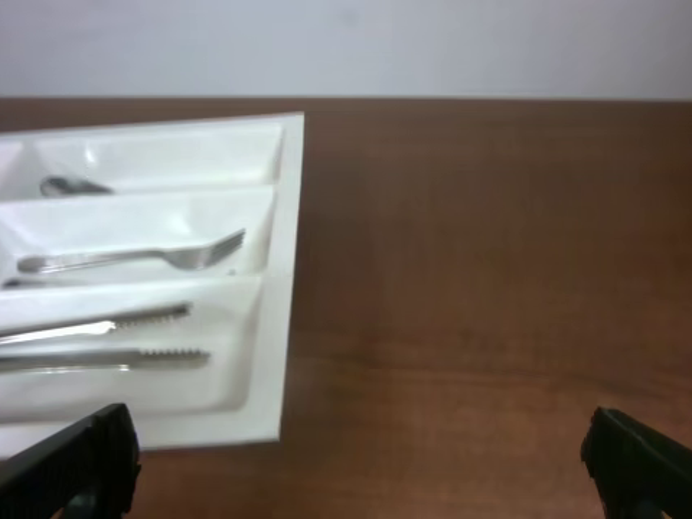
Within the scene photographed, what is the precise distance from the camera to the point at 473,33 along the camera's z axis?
1.775 feet

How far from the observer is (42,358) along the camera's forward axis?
318 mm

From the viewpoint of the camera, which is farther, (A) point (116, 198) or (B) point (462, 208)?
(B) point (462, 208)

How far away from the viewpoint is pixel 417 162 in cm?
48.1

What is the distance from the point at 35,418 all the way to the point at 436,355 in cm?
25.4

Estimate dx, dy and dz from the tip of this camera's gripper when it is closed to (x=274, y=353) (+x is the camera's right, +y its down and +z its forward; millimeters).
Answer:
(-42, 17, 163)

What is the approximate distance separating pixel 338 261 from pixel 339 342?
0.265ft

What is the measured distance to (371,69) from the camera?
1.910 feet

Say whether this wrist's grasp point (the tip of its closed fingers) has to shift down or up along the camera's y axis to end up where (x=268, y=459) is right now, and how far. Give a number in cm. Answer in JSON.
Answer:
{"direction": "down", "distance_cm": 7.7}

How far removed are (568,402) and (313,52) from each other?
0.488m

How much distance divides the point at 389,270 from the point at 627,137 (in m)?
0.335

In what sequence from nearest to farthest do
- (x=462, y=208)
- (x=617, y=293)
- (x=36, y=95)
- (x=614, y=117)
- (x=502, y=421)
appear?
1. (x=502, y=421)
2. (x=617, y=293)
3. (x=462, y=208)
4. (x=614, y=117)
5. (x=36, y=95)

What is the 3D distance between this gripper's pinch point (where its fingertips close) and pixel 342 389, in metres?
0.201

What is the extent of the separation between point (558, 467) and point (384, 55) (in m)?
0.489

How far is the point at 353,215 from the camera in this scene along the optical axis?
0.422 metres

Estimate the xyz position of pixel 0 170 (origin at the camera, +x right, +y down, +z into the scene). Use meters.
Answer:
(-0.333, -0.086, 0.458)

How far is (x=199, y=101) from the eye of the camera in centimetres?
62.2

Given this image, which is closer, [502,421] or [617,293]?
[502,421]

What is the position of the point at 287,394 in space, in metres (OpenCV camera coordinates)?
(-0.036, 0.084, 0.292)

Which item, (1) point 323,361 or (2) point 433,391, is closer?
(2) point 433,391

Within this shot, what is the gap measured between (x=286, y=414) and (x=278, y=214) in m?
0.144

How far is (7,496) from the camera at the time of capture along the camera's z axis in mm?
63

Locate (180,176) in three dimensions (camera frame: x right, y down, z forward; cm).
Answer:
(-16.6, -8.4, 47.6)

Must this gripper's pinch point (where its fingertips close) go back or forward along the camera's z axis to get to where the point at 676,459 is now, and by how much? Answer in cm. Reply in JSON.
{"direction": "back", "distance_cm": 2.6}

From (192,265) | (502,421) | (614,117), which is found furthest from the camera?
(614,117)

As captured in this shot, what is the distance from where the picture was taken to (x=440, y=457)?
0.841 ft

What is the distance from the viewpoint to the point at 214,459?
0.868 ft
